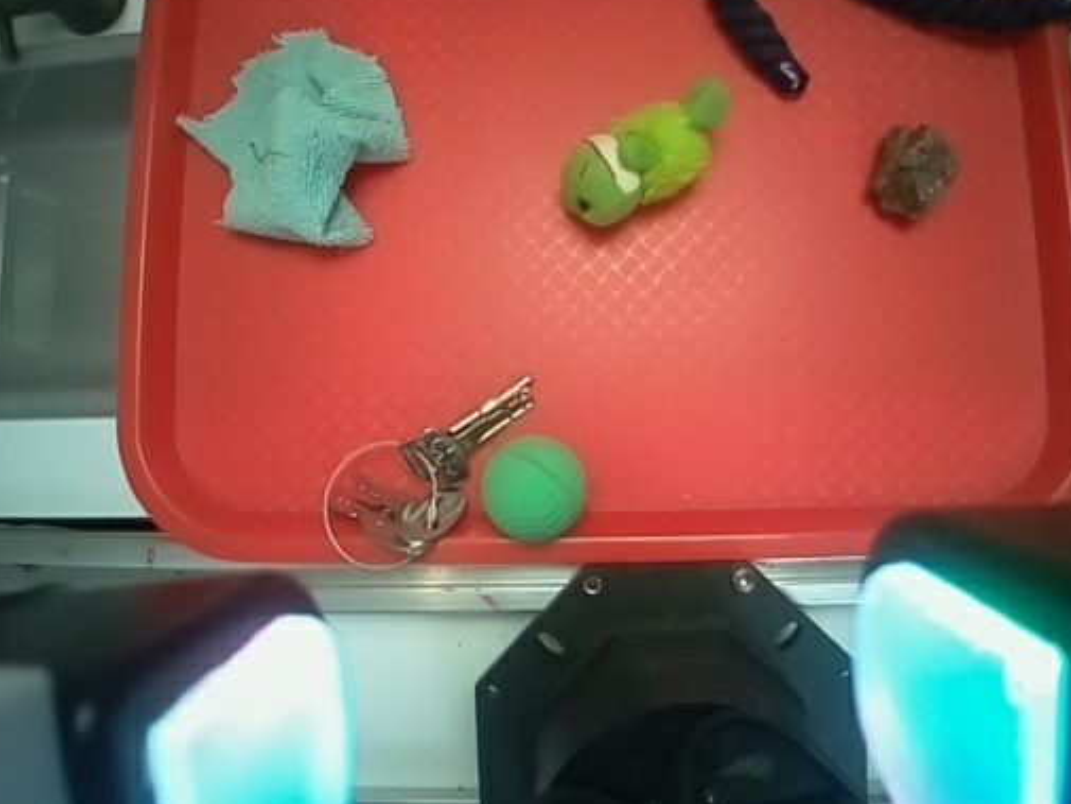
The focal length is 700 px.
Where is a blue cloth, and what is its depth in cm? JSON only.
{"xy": [293, 134], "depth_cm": 27.1}
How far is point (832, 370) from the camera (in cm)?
29.6
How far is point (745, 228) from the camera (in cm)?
30.0
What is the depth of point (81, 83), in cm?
30.2
